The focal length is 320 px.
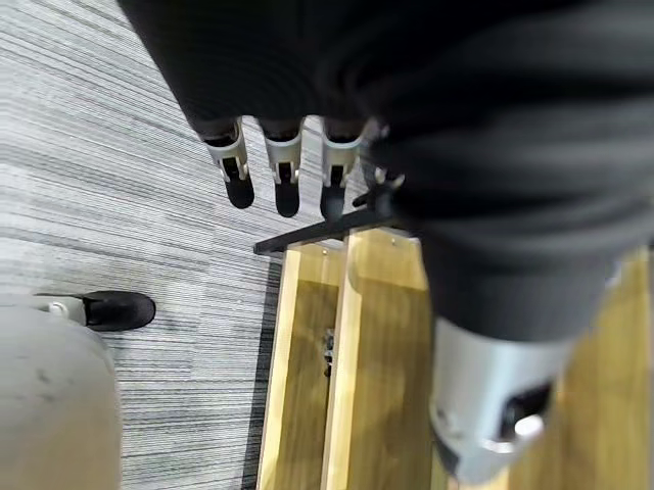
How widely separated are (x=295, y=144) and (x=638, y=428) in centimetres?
44.4

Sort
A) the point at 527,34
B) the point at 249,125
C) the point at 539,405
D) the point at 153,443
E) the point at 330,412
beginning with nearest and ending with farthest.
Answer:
the point at 527,34 < the point at 539,405 < the point at 330,412 < the point at 153,443 < the point at 249,125

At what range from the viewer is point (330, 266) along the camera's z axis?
0.665 metres

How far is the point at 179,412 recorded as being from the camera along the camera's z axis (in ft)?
1.927

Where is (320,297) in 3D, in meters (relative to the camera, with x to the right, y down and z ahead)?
(-0.028, 0.066, 0.650)

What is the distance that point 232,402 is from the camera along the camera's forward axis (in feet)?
2.110

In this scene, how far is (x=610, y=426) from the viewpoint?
346 mm

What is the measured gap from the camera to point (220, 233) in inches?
25.43

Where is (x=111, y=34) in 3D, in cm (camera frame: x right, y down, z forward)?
(-39.4, -41.1, 55.6)

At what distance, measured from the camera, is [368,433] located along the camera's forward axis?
453mm

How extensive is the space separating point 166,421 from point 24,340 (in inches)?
19.30

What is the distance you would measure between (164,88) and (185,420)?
0.626m

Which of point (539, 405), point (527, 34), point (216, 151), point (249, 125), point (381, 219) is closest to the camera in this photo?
point (527, 34)

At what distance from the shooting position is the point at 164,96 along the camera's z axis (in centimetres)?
60.0

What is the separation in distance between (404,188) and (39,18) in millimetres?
763

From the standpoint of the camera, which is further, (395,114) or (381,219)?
(381,219)

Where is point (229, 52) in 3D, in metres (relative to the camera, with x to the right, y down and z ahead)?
(-0.021, -0.043, 0.063)

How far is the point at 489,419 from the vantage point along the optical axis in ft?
0.225

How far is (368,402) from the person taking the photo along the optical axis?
0.461 m

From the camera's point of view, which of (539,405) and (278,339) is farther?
(278,339)

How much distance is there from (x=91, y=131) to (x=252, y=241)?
12.95 inches

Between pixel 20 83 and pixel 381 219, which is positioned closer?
pixel 381 219

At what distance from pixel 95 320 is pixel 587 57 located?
0.585 meters
